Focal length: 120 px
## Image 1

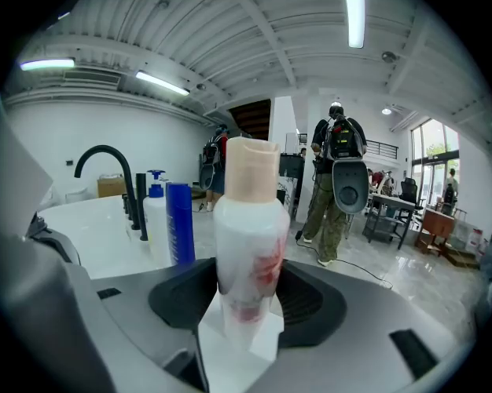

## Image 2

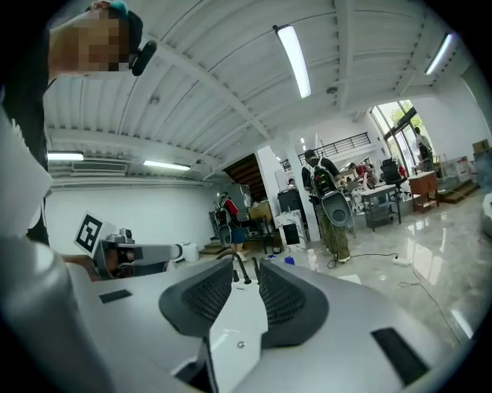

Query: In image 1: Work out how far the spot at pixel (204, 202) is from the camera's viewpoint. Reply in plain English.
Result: From the lens, the spot at pixel (204, 202) is about 2.89 metres away.
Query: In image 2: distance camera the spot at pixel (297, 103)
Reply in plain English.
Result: The z-distance from the camera to the spot at pixel (297, 103) is 1.91 metres.
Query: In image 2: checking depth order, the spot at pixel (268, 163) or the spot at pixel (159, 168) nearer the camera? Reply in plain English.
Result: Measured from the camera, the closer of the spot at pixel (268, 163) and the spot at pixel (159, 168) is the spot at pixel (159, 168).
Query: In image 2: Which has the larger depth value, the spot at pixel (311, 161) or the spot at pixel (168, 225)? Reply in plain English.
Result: For the spot at pixel (311, 161) versus the spot at pixel (168, 225), the deeper object is the spot at pixel (168, 225).
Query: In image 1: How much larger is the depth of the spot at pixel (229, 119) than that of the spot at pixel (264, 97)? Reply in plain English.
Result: Along the optical axis, the spot at pixel (229, 119) is offset behind the spot at pixel (264, 97) by 1.19 metres.
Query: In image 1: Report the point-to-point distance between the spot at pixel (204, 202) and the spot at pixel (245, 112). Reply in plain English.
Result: The 3D distance between the spot at pixel (204, 202) and the spot at pixel (245, 112) comes to 2.71 metres.
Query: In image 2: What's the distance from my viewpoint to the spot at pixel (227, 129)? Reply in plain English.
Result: The distance between the camera and the spot at pixel (227, 129) comes out to 2.36 metres.
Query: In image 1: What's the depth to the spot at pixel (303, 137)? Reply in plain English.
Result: The spot at pixel (303, 137) has a depth from the camera of 6.81 metres.
